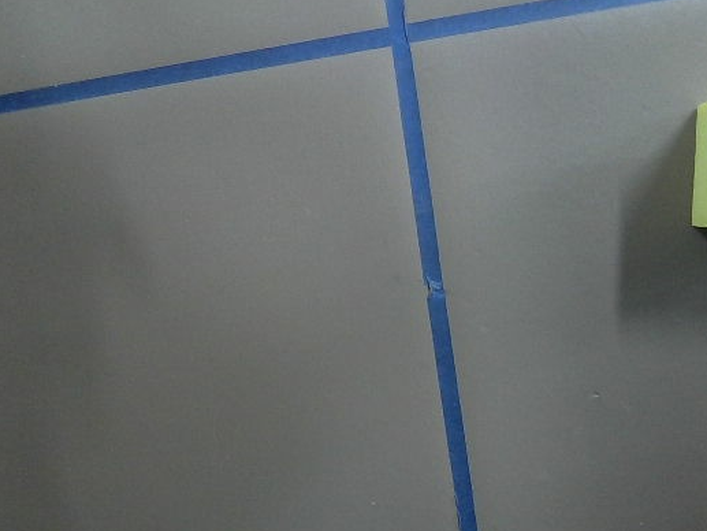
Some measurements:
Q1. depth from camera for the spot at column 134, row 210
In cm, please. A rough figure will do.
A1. 35 centimeters

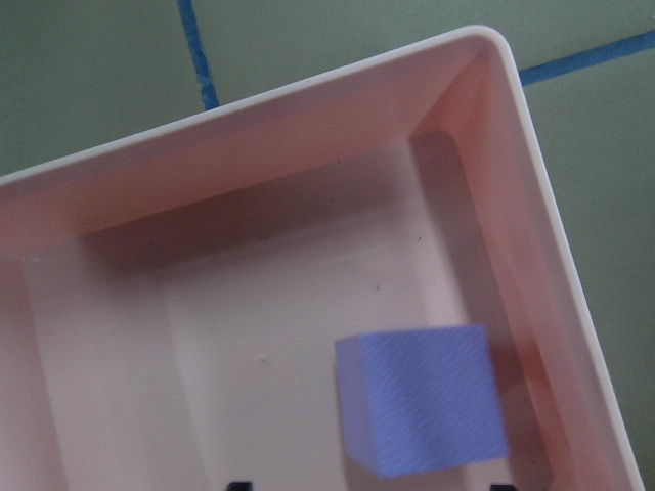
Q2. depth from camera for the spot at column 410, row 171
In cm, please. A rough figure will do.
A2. 29 centimeters

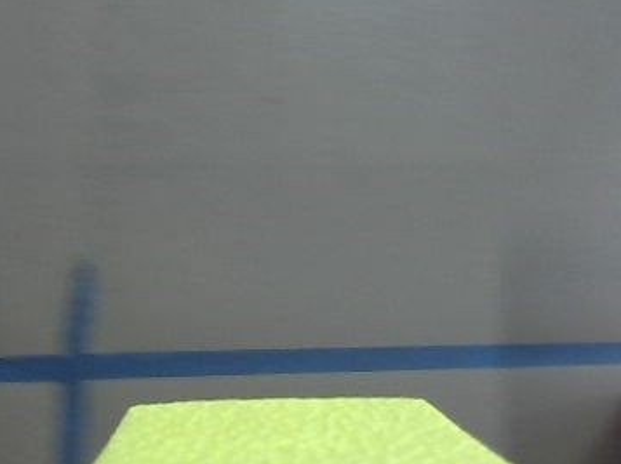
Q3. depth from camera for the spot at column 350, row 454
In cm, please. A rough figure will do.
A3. 11 centimeters

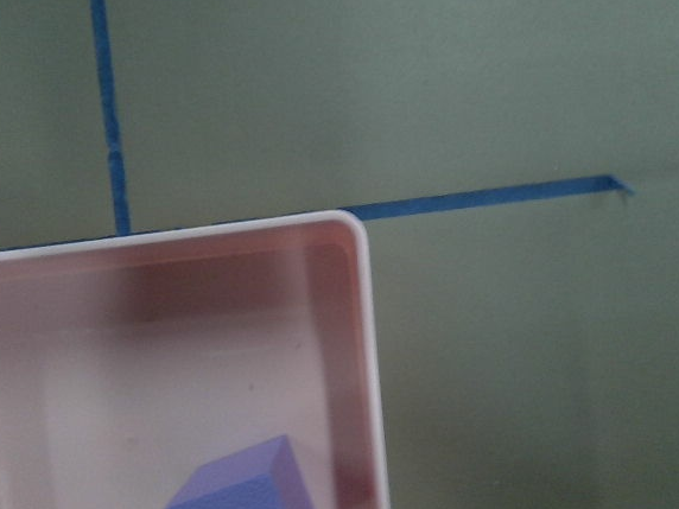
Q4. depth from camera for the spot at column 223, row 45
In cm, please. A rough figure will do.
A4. 37 centimeters

